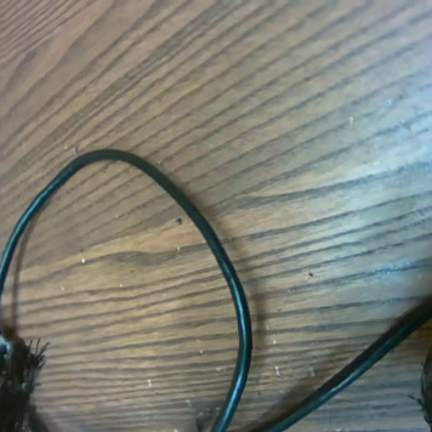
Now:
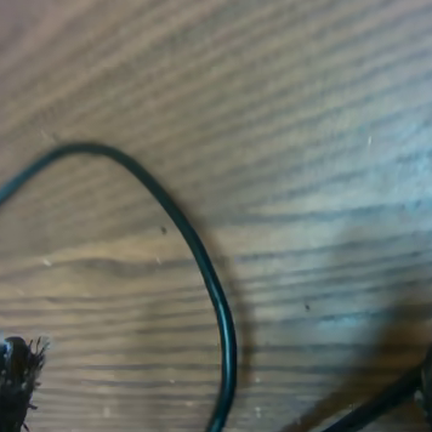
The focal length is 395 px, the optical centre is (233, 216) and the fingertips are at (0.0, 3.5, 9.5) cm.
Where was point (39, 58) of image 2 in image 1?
[52, 79]
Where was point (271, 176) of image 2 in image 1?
[267, 161]
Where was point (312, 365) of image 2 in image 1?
[320, 324]
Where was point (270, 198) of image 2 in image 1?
[268, 181]
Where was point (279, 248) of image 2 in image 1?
[282, 224]
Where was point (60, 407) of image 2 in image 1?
[109, 383]
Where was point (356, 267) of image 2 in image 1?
[350, 234]
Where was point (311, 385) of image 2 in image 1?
[320, 341]
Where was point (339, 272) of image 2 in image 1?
[336, 240]
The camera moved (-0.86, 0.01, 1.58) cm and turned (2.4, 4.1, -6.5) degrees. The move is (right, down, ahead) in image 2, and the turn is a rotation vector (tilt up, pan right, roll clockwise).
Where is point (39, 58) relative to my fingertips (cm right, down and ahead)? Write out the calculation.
Same point in image 1: (52, 79)
Lens distortion: small
With the camera's turn undone = (52, 79) rotated by (-2.4, -4.1, 6.5) degrees = (36, 71)
Disparity in y = 71 - 58 = 13 px
Pixels from centre = 71 - 216 = -145 px
Depth = (focal length * move down - pixels from centre * move ahead) / disparity = (395 * 0.01 - (-145) * 1.58) / 13 = (3.95 - (-229.1)) / 13 = 233.05 / 13 = 17.9 cm
Right of the camera = (x - centre x) * depth / focal length = (39 - 233) * 17.9 / 395 = -8.8 cm
Down from the camera = (y - centre y) * depth / focal length = (58 - 216) * 17.9 / 395 = -7.2 cm
Offset = (right, down, depth) - fingertips = (-8.8, -7.2, 17.9) - (0.0, 3.5, 9.5) = (-8.8, -10.7, 8.4) cm
If I closed now, would that point be between the fingertips? no
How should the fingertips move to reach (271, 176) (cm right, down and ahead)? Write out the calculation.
Same point in image 1: (267, 161)
Lens distortion: small
With the camera's turn undone = (267, 161) rotated by (-2.4, -4.1, 6.5) degrees = (244, 181)
Disparity in x = 244 - 271 = -27 px
Pixels from centre = 244 - 233 = 11 px
Depth = (focal length * move right - pixels from centre * move ahead) / disparity = (395 * (-0.86) - 11 * 1.58) / (-27) = (-339.7 - 17.38) / (-27) = -357.08 / (-27) = 13.2 cm
Right of the camera = (x - centre x) * depth / focal length = (271 - 233) * 13.2 / 395 = 1.3 cm
Down from the camera = (y - centre y) * depth / focal length = (176 - 216) * 13.2 / 395 = -1.3 cm
Offset = (right, down, depth) - fingertips = (1.3, -1.3, 13.2) - (0.0, 3.5, 9.5) = (1.3, -4.8, 3.7) cm
If I closed now, would that point be between the fingertips? no
